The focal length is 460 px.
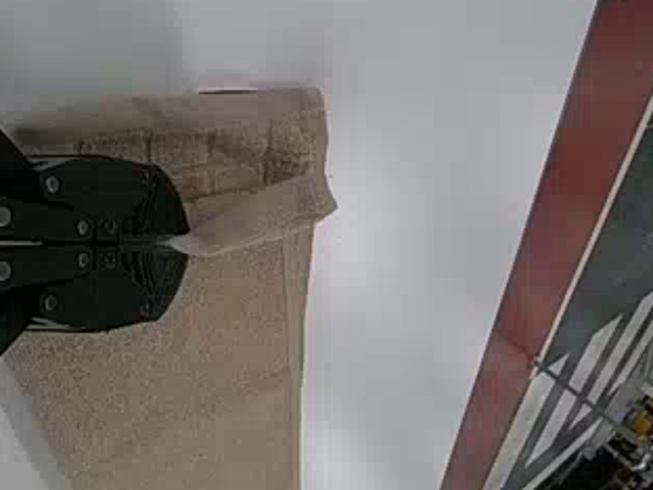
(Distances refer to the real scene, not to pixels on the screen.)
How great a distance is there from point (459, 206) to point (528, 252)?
2.344m

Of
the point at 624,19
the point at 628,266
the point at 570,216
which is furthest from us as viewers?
the point at 628,266

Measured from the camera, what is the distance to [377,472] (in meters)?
0.574

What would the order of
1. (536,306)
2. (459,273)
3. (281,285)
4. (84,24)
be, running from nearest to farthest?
(84,24)
(281,285)
(459,273)
(536,306)

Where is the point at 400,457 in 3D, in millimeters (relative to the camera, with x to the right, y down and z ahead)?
(99, 282, 596)

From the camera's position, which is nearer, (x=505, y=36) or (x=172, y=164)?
(x=172, y=164)

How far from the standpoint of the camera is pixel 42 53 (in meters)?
0.175

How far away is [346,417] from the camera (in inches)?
17.93

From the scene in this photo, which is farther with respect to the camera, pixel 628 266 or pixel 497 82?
pixel 628 266

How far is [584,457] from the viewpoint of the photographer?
7.420 m

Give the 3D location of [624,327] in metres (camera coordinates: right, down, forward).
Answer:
(3.065, 0.851, 4.522)

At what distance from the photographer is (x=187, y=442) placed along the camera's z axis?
1.053ft

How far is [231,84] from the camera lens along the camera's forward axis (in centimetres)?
22.1

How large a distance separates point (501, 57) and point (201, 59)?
219 mm

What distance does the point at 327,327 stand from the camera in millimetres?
362

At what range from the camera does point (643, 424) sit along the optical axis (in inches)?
270.40

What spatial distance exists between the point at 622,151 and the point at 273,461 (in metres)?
2.877

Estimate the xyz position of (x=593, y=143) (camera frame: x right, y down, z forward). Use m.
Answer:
(1.399, -0.532, 2.310)

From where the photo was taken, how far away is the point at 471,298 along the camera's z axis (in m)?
0.478

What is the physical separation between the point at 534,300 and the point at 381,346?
2806 mm

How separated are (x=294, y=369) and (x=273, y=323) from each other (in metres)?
0.057

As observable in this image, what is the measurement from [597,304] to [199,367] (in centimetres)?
407.6

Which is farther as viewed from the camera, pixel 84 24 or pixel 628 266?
pixel 628 266
